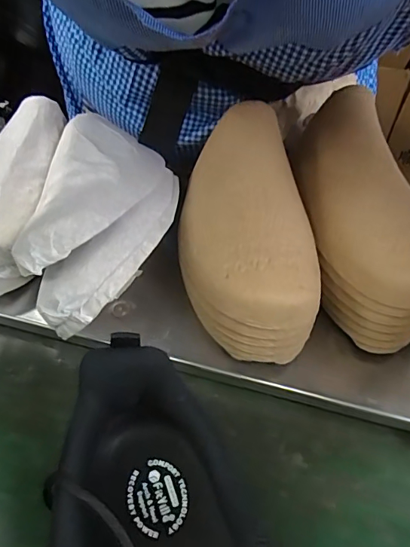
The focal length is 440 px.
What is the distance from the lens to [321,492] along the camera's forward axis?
0.30 m

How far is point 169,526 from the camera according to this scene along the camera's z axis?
0.25 meters

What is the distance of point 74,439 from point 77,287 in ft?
0.36

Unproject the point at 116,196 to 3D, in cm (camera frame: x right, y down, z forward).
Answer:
(-6.4, -5.6, 31.6)

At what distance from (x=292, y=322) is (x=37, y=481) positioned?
20.8cm

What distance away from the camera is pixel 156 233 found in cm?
32.5

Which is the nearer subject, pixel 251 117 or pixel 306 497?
pixel 306 497

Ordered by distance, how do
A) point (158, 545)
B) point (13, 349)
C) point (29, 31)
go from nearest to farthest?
point (158, 545) → point (13, 349) → point (29, 31)

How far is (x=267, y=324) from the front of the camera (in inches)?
11.49

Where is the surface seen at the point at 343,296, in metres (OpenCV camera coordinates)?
(0.103, 0.017, 0.327)

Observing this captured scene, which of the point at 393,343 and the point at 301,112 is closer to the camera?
the point at 393,343

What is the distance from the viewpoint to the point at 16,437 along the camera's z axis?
322 mm

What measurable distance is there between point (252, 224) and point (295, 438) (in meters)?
0.16

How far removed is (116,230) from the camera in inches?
12.38

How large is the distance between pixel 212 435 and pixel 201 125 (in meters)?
0.27

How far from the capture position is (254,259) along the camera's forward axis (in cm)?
30.1

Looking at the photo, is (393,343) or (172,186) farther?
(172,186)

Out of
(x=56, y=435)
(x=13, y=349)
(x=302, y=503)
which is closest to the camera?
(x=302, y=503)

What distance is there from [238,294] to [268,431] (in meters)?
0.12

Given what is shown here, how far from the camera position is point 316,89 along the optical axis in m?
0.41

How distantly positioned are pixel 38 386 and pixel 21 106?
0.788 ft

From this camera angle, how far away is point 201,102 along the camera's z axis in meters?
0.38

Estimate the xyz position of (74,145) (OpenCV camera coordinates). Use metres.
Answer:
(-0.108, -0.106, 0.361)
